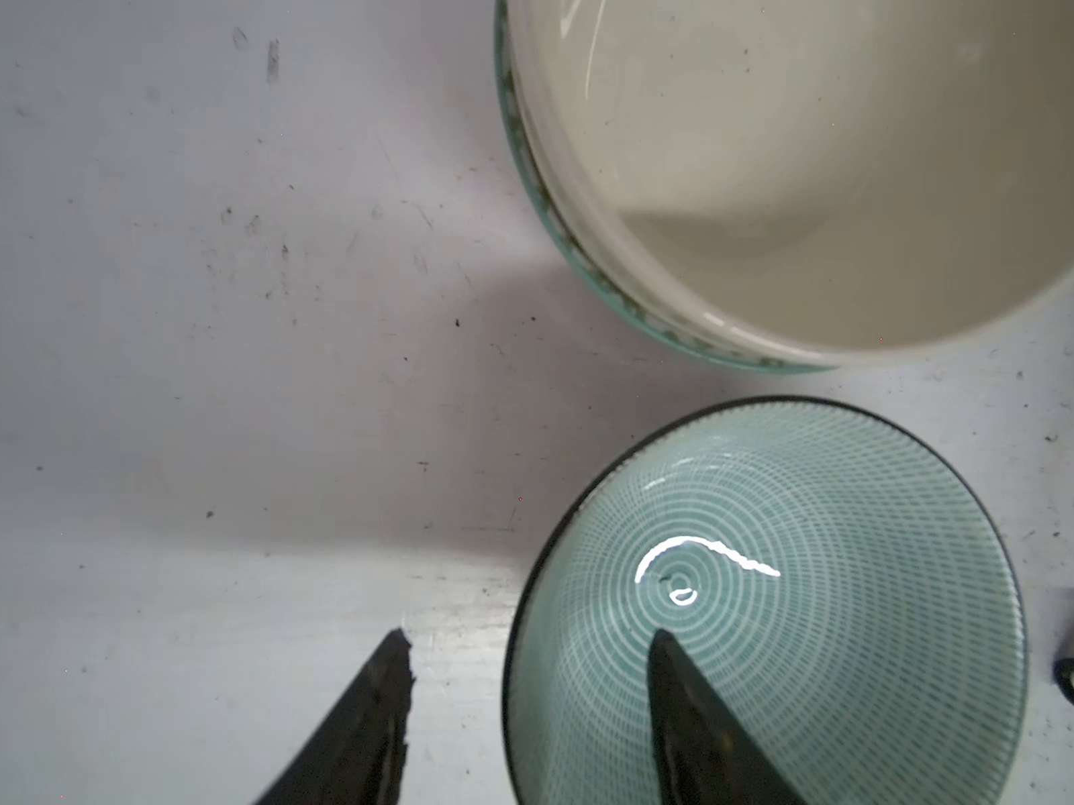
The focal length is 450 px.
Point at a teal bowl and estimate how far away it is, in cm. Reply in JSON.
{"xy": [780, 532], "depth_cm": 13.1}
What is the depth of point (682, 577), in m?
0.140
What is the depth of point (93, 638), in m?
0.137
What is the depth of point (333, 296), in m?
0.138
